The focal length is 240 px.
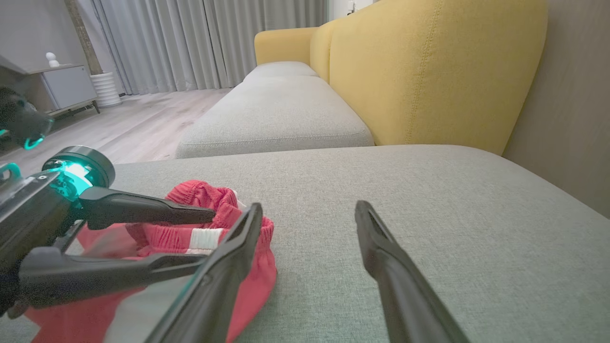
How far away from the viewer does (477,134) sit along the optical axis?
1.845 feet

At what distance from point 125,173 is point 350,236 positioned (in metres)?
0.39

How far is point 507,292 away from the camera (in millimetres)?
191

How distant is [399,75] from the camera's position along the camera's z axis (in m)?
0.56

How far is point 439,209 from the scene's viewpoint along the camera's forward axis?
0.28 metres

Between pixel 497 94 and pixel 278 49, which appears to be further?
pixel 278 49

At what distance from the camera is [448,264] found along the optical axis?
216mm

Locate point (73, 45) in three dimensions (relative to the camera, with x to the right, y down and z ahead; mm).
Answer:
(-2568, -1614, 2447)

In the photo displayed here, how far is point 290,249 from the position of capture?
23.0cm

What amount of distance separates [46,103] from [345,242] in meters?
2.96

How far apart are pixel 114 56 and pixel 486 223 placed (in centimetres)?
430.1

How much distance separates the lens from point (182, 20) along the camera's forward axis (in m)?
2.91

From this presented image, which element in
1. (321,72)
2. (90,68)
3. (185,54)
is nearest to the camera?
(321,72)

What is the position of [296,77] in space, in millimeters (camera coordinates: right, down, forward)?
(-55, -660, 1372)

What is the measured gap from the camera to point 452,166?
37.7 cm

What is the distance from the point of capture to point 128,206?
0.505 feet

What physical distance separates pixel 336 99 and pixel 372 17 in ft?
0.91

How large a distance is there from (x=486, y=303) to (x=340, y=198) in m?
0.17

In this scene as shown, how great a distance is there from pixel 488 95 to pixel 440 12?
211mm

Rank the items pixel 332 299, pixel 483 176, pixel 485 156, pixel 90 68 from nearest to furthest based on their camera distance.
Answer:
1. pixel 332 299
2. pixel 483 176
3. pixel 485 156
4. pixel 90 68

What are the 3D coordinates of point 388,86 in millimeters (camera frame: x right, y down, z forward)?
(220, -277, 623)

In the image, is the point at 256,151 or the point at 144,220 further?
the point at 256,151

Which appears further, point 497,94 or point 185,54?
point 185,54
